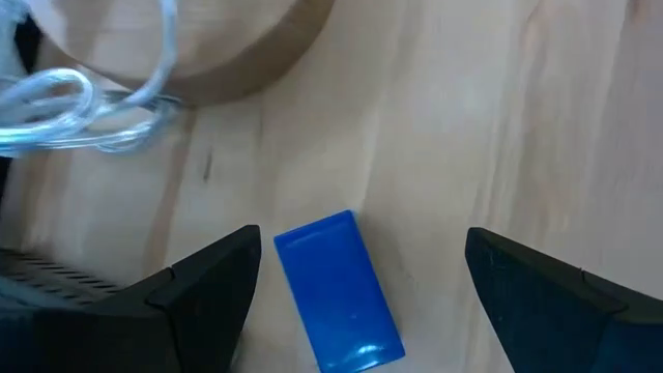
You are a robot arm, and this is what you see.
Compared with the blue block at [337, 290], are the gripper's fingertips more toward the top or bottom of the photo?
Top
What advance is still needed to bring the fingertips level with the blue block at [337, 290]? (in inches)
0.5
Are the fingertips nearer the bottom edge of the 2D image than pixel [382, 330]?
No
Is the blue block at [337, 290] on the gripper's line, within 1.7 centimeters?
No
